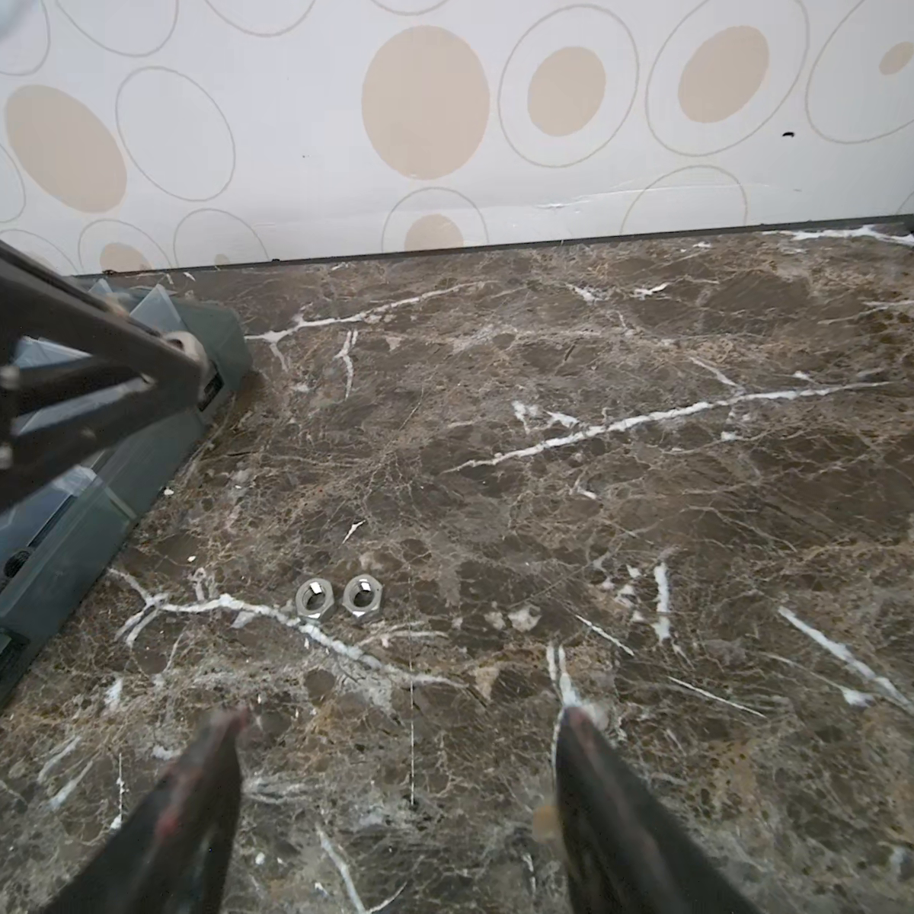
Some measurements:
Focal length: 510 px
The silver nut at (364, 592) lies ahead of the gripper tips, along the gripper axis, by 6.4 in.
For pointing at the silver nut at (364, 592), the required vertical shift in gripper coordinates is down.
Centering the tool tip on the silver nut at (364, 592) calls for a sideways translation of 0.8 in to the left.
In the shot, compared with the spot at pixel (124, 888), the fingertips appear higher.
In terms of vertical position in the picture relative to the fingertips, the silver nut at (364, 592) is further up.
